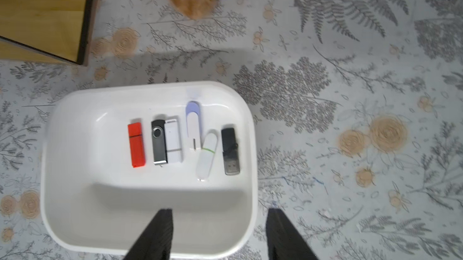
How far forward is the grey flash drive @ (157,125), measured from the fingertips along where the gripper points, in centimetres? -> 18.0 centimetres
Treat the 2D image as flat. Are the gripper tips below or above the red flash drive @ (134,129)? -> Below
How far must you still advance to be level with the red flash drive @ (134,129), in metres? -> 0.184 metres
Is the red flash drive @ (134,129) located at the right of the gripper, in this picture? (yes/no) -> No
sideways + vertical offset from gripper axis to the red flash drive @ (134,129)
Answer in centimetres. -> 11.9 centimetres to the left / 7.9 centimetres down
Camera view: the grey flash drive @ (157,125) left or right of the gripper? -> Left
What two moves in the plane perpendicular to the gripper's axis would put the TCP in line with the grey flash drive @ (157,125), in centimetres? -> 8.5 centimetres to the left / 7.0 centimetres down
